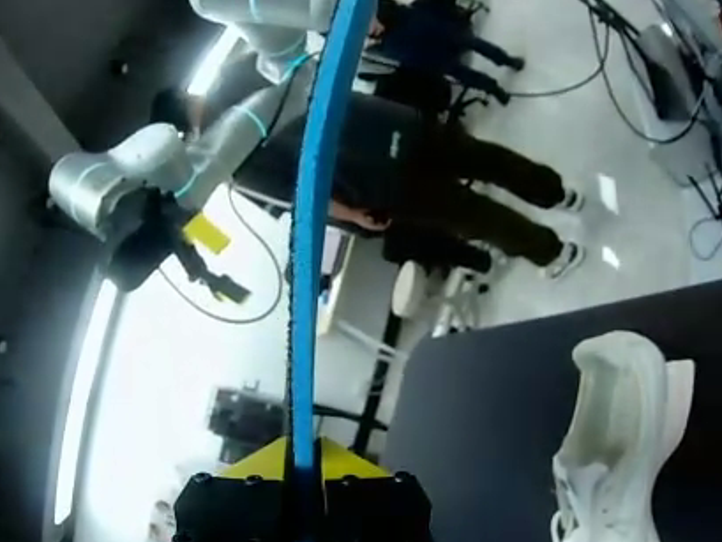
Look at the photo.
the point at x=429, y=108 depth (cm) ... 293
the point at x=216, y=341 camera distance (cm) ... 287
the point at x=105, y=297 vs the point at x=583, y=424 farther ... point at x=105, y=297
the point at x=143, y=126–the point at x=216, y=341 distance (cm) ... 210
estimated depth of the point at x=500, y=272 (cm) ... 196
